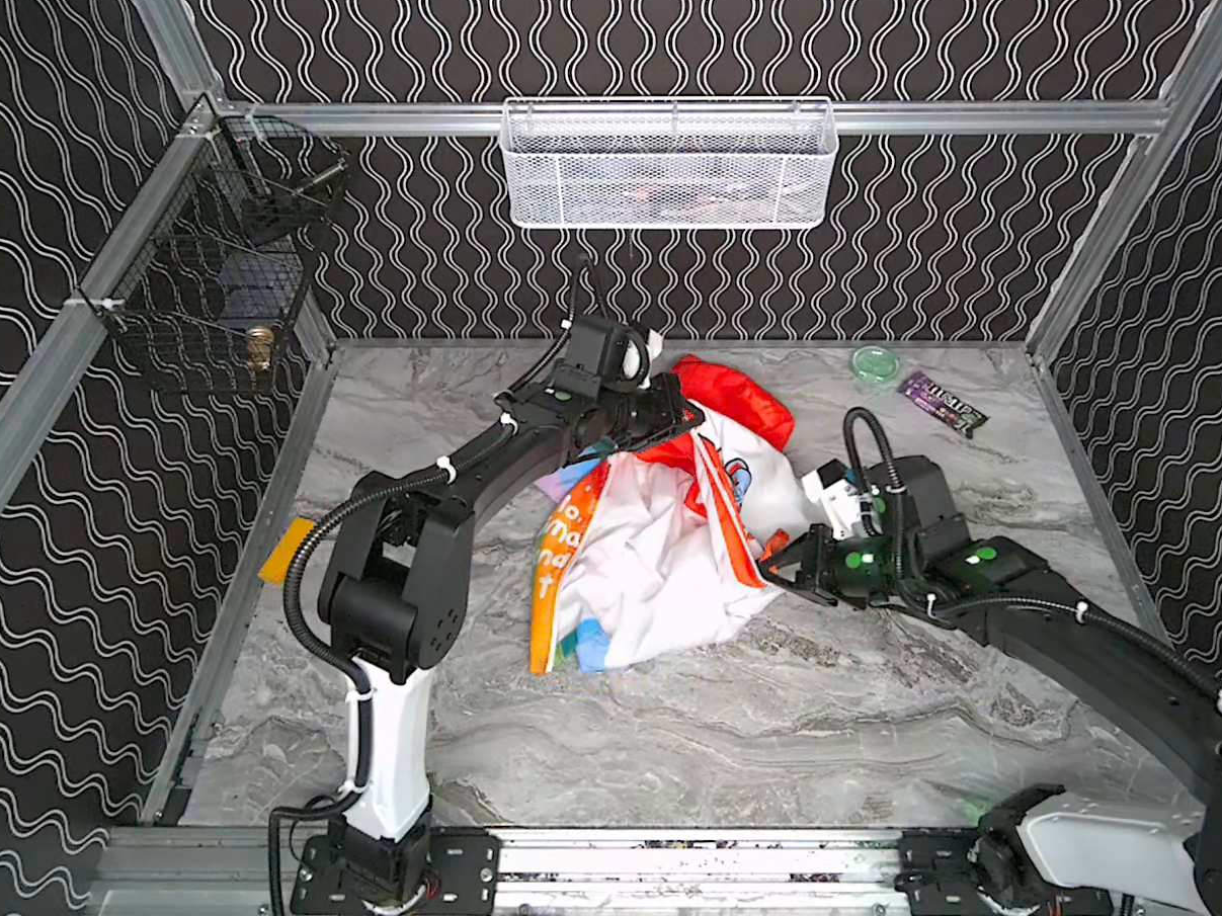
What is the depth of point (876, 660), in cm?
90.0
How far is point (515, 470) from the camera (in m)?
0.634
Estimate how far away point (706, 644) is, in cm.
90.8
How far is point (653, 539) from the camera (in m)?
0.927
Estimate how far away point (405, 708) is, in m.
0.572
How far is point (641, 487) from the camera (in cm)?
101.8
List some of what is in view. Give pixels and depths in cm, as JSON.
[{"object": "purple snack wrapper", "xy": [917, 386], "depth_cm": 115.0}, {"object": "green round lid", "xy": [879, 369], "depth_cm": 117.8}]
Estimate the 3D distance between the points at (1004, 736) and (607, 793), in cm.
44.6
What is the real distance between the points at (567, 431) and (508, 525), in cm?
35.8
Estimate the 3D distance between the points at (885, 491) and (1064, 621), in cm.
17.1
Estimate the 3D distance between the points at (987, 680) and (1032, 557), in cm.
35.7
